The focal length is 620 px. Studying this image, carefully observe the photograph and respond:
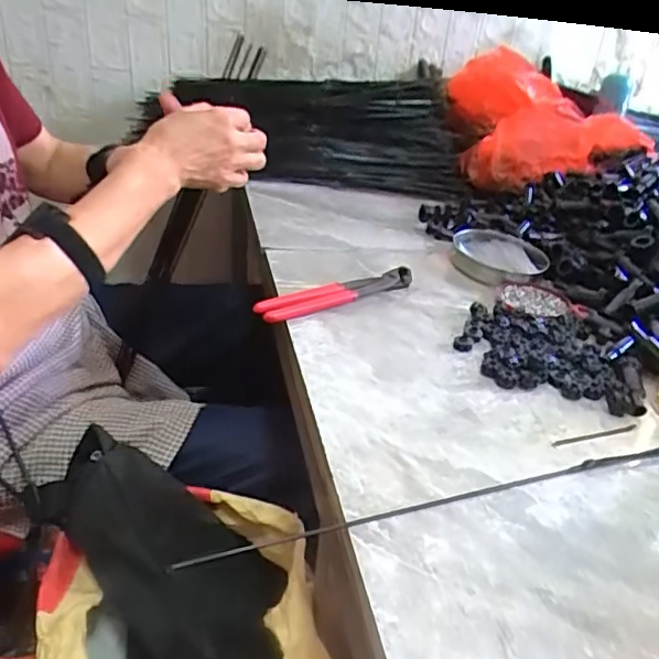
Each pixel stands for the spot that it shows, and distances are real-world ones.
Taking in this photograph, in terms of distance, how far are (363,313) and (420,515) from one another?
0.932ft

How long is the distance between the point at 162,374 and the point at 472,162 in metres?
0.638

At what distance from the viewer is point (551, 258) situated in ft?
2.543

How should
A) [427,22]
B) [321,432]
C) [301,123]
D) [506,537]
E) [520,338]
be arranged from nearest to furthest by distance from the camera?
[506,537] → [321,432] → [520,338] → [301,123] → [427,22]

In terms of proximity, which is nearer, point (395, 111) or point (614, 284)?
point (614, 284)

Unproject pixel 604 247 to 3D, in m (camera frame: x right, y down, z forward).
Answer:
(0.337, -0.101, 0.759)

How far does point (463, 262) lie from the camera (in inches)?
31.53

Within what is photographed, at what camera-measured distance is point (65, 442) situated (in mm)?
672

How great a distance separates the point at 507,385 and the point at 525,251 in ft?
1.019

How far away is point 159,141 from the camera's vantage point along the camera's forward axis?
589 millimetres

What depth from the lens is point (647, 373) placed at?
0.589m

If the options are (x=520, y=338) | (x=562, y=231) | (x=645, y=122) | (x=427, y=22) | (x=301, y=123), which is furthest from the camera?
(x=645, y=122)

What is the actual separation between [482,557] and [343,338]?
0.270m

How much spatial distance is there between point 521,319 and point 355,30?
39.81 inches

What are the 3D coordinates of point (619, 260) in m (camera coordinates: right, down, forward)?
(0.345, -0.082, 0.736)

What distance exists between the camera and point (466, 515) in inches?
16.62

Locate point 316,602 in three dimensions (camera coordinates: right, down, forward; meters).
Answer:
(-0.011, 0.230, 0.522)

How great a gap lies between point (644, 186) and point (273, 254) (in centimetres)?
53.0

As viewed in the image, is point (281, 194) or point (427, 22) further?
point (427, 22)

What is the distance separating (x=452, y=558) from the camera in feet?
1.275

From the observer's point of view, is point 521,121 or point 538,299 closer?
point 538,299

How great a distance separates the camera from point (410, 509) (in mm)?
419

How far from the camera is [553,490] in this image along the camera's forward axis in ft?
1.474
